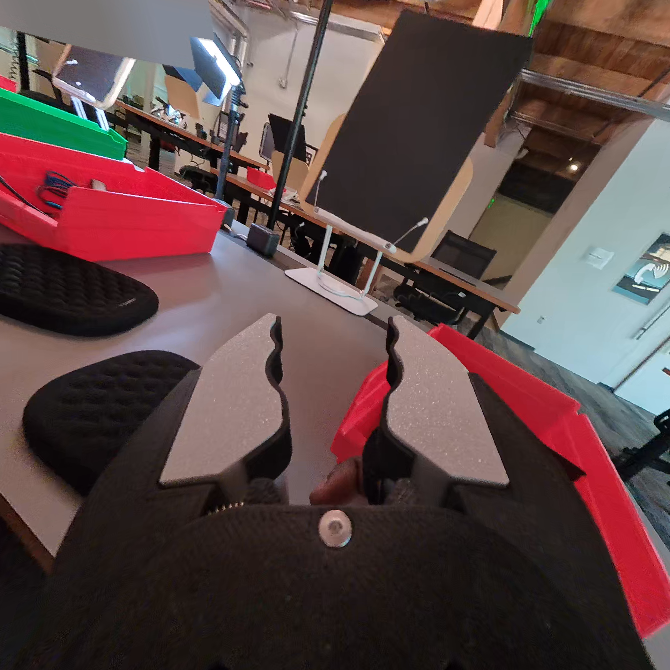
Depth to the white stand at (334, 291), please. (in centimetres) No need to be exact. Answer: It's about 69 centimetres away.
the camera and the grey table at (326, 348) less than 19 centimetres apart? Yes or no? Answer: no
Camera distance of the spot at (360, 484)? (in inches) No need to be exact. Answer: About 6 inches.
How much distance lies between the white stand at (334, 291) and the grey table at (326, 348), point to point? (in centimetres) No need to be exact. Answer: About 27 centimetres apart.
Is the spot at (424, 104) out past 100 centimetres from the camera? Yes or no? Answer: no
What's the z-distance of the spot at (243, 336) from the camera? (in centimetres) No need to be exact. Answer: Roughly 11 centimetres.
